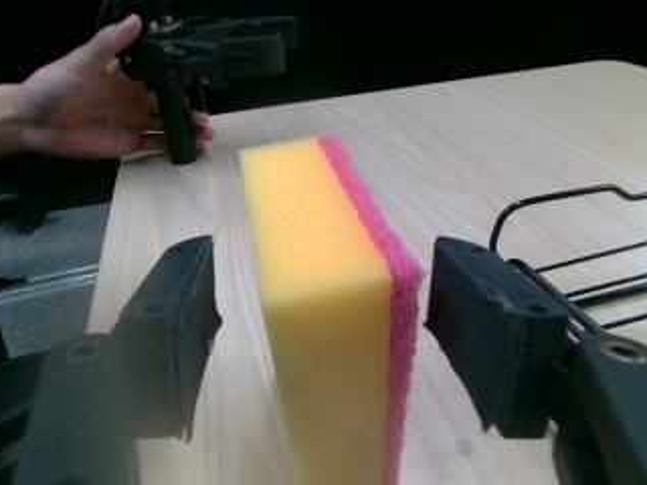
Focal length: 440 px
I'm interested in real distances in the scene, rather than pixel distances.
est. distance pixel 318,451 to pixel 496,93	0.474 metres.
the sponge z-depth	0.083 metres.
